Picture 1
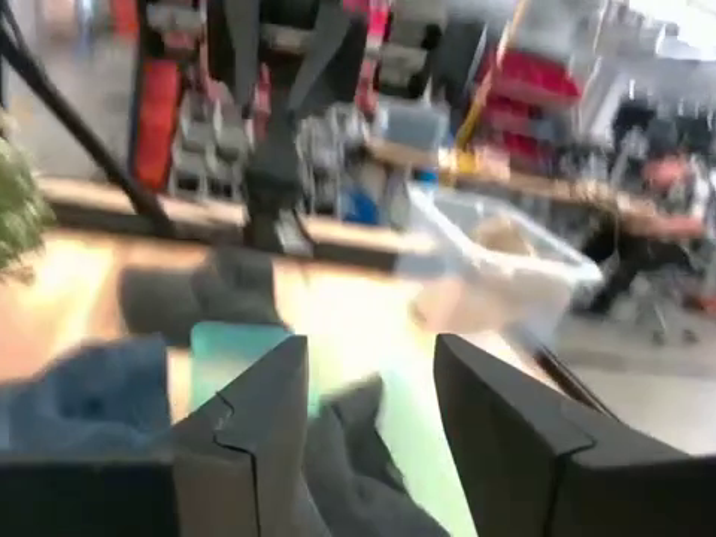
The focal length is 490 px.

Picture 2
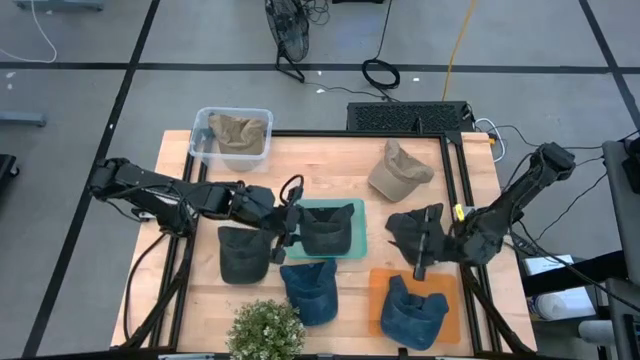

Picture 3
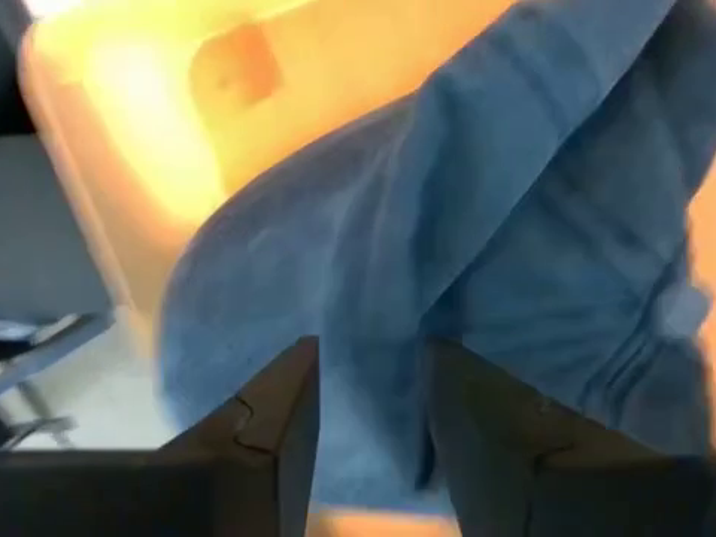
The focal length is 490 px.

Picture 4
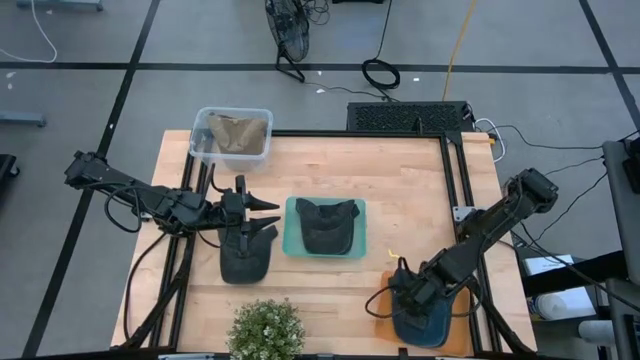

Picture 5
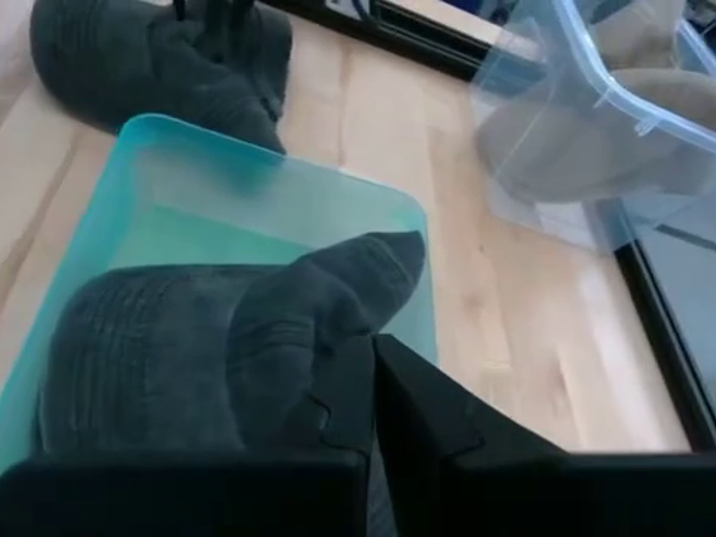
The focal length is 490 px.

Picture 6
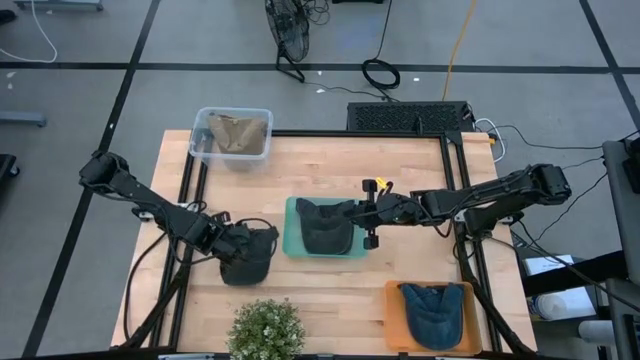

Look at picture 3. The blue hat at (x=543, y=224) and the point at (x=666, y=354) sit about 4.9 cm from each other.
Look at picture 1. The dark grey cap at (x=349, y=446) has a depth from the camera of 37.6 cm.
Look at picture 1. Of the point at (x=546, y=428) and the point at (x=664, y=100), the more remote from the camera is the point at (x=664, y=100).
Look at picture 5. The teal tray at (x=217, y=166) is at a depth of 29.2 cm.
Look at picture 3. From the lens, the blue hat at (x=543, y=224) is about 12.8 cm away.
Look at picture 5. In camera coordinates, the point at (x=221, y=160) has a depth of 28.8 cm.
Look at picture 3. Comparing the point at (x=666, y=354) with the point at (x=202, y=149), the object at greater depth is the point at (x=202, y=149).
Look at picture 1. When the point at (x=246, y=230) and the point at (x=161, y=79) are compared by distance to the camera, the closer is the point at (x=246, y=230).
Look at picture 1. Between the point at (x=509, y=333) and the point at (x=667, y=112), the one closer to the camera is the point at (x=509, y=333).
